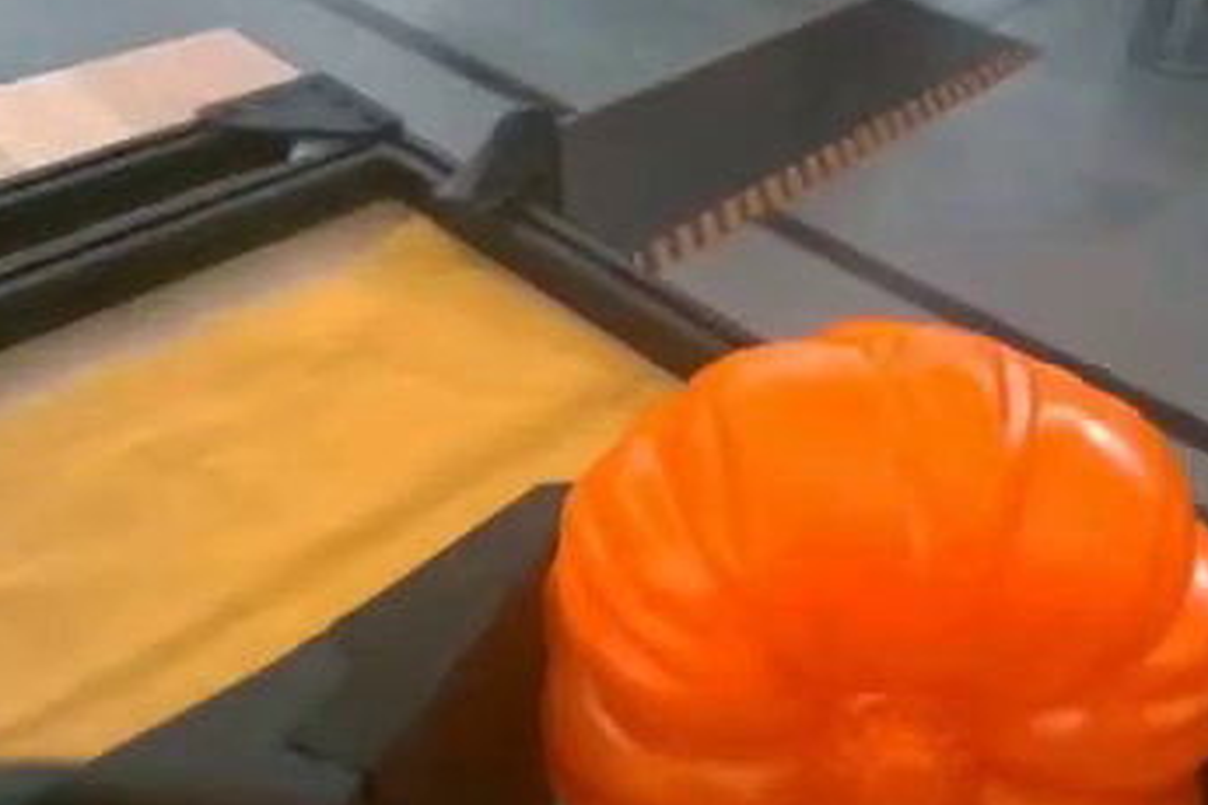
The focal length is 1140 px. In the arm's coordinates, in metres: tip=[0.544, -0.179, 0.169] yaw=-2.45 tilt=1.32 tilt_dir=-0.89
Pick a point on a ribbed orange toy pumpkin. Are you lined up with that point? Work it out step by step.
Ribbed orange toy pumpkin: pixel (905, 635)
Spot straight below the gripper: (851, 563)
Gap right in the image ≈ 0.000 m
Gap up in the image ≈ -0.026 m
Image right, in the arm's axes = (cos(yaw), sin(yaw)) = (cos(-2.45), sin(-2.45)) = (-0.770, -0.638)
Image up, in the arm's axes = (-sin(yaw), cos(yaw)) = (0.638, -0.770)
Move = gap right * image right + gap up * image up = 0.000 * (-0.770, -0.638) + (-0.026) * (0.638, -0.770) = (-0.017, 0.020) m
Goal = tip + move = (0.544, -0.179) + (-0.017, 0.020) = (0.527, -0.159) m
Distance to move = sqrt((-0.017)^2 + 0.020^2) = 0.026 m
Lined up (within 0.02 m)? 0.026 >= 0.02, so no
